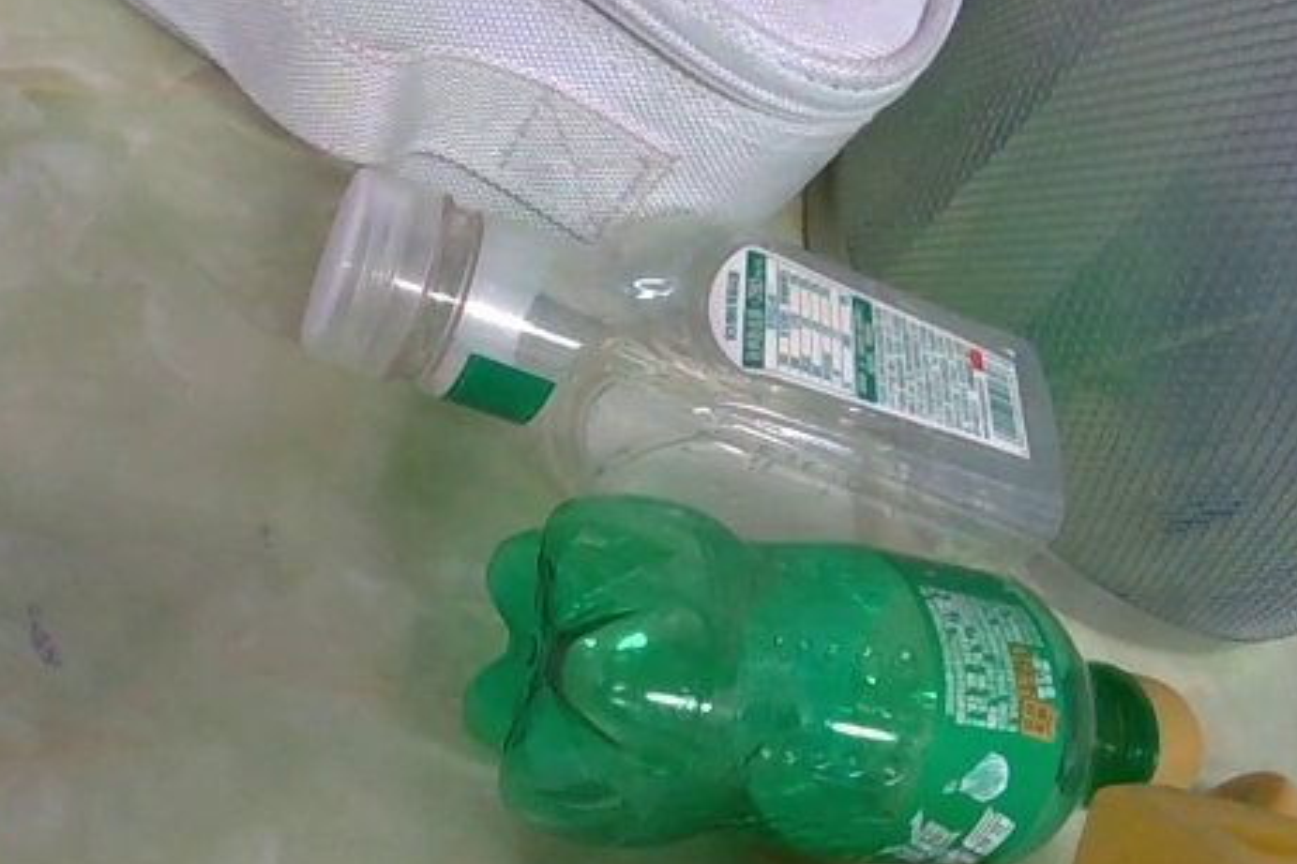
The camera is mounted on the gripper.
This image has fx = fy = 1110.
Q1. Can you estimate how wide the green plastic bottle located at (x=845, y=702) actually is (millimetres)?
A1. 55

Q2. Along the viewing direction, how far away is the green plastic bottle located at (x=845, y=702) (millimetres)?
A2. 187

